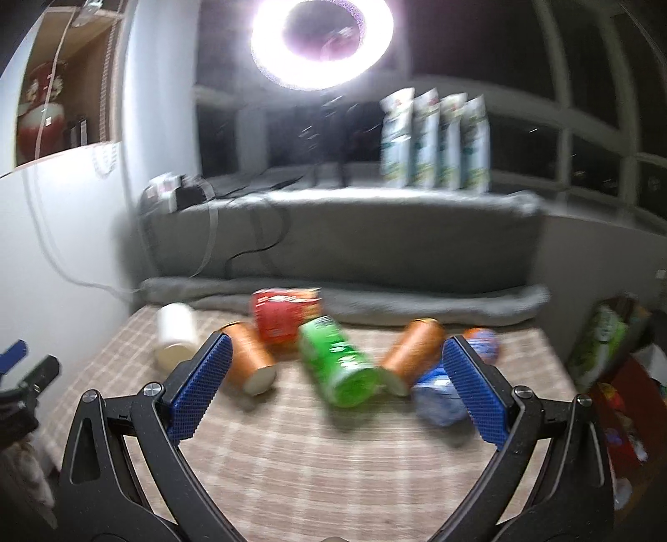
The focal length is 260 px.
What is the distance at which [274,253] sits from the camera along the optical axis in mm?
444

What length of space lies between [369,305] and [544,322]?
407mm

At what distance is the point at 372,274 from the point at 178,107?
0.732 m

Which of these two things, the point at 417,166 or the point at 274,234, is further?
the point at 417,166

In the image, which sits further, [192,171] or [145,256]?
[192,171]

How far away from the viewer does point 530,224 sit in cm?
34.1

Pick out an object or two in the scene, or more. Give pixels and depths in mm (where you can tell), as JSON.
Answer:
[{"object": "green cup", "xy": [340, 360], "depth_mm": 263}, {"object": "box", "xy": [616, 375]}]

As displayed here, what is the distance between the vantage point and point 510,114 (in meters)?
0.829

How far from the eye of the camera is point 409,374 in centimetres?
25.6

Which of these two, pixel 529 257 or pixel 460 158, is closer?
pixel 529 257

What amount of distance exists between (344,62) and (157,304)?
63.8 cm

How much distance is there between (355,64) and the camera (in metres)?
0.373

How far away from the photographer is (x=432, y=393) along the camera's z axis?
0.217 m

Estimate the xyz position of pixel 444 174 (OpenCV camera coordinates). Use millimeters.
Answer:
(240, -198, 506)

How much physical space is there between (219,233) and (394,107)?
0.444 metres

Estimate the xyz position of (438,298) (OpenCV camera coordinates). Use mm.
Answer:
(165, 55, 388)

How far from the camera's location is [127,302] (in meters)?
0.470

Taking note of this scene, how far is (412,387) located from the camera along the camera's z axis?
25.4 centimetres
